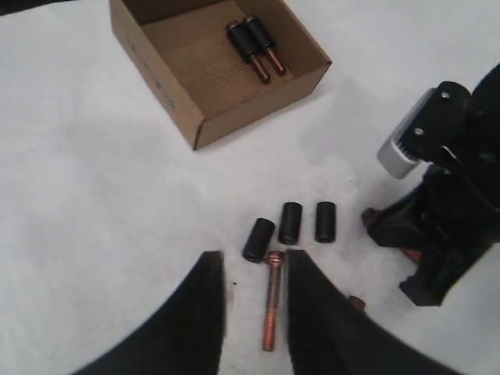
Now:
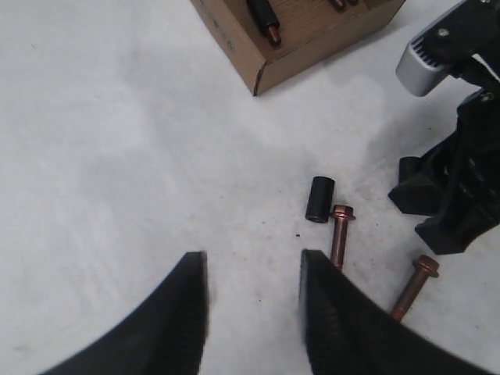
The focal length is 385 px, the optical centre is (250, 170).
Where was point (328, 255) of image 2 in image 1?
[265, 303]
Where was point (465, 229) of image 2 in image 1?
moved
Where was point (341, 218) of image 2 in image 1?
[275, 263]
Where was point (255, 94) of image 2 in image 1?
[194, 149]
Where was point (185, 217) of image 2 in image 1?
[120, 269]
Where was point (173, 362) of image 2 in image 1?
on the gripper
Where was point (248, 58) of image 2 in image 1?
[187, 115]
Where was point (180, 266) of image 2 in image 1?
on the gripper
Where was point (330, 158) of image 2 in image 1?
[264, 209]
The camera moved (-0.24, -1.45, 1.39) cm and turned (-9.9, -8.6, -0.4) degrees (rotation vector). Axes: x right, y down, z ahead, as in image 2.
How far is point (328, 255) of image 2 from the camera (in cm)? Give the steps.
Match in image 1: (265, 303)
Lens distortion: small
Without the rotation = (265, 303) rotated by (9.9, 8.6, 0.4) degrees = (321, 234)
Disparity in y = 234 - 255 = -21 px
Pixels from centre = 234 - 170 = 64 px
Depth = (focal length * move down - pixels from centre * move ahead) / disparity = (385 * (-1.45) - 64 * 1.39) / (-21) = (-558.25 - 88.96) / (-21) = -647.21 / (-21) = 30.8 cm
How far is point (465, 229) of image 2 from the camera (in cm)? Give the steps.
Match in image 1: it moved, so can't triangulate
Depth: about 22.8 cm
